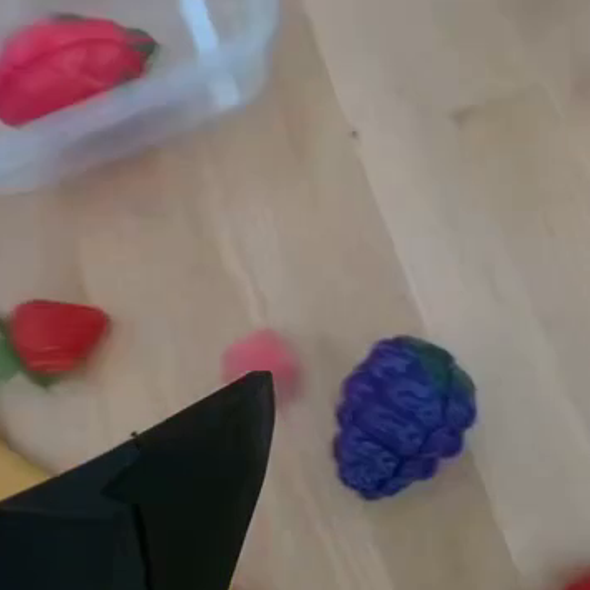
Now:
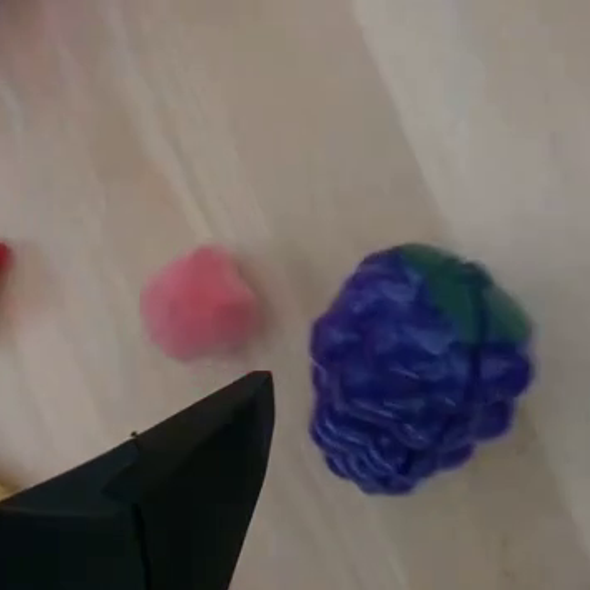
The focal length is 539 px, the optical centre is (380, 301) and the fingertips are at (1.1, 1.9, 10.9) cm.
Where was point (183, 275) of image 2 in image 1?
[252, 345]
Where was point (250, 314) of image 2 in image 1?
[292, 374]
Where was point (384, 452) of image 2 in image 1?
[384, 460]
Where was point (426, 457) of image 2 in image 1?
[413, 460]
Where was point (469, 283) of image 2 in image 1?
[442, 359]
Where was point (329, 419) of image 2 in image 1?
[351, 438]
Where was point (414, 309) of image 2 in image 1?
[410, 372]
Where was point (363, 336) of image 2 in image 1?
[377, 387]
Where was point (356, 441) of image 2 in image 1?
[366, 454]
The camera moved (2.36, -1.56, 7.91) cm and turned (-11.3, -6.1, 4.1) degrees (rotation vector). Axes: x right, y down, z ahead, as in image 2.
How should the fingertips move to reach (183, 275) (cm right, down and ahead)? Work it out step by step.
In image 1: (252, 345)
Lens distortion: small
Without the rotation = (252, 345) rotated by (11.3, 6.1, -4.1) degrees = (311, 245)
Disparity in x = 311 - 183 = 128 px
Pixels from centre = 311 - 380 = -69 px
Depth = (focal length × move right - pixels from centre × move ahead) / disparity = (539 × 2.36 - (-69) × 7.91) / 128 = (1272.04 - (-545.79)) / 128 = 1817.83 / 128 = 14.2 cm
Right of the camera = (x - centre x) × depth / focal length = (183 - 380) × 14.2 / 539 = -5.2 cm
Down from the camera = (y - centre y) × depth / focal length = (275 - 301) × 14.2 / 539 = -0.7 cm
Offset = (right, down, depth) - fingertips = (-5.2, -0.7, 14.2) - (1.1, 1.9, 10.9) = (-6.3, -2.6, 3.3) cm
Would the fingertips close on that exact spot? no
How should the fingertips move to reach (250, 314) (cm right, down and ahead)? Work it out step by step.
In image 1: (292, 374)
Lens distortion: small
Without the rotation = (292, 374) rotated by (11.3, 6.1, -4.1) degrees = (352, 271)
Disparity in x = 352 - 250 = 102 px
Pixels from centre = 352 - 380 = -28 px
Depth = (focal length × move right - pixels from centre × move ahead) / disparity = (539 × 2.36 - (-28) × 7.91) / 102 = (1272.04 - (-221.48)) / 102 = 1493.52 / 102 = 14.6 cm
Right of the camera = (x - centre x) × depth / focal length = (250 - 380) × 14.6 / 539 = -3.5 cm
Down from the camera = (y - centre y) × depth / focal length = (314 - 301) × 14.6 / 539 = 0.4 cm
Offset = (right, down, depth) - fingertips = (-3.5, 0.4, 14.6) - (1.1, 1.9, 10.9) = (-4.6, -1.5, 3.7) cm
Would the fingertips close on that exact spot? no
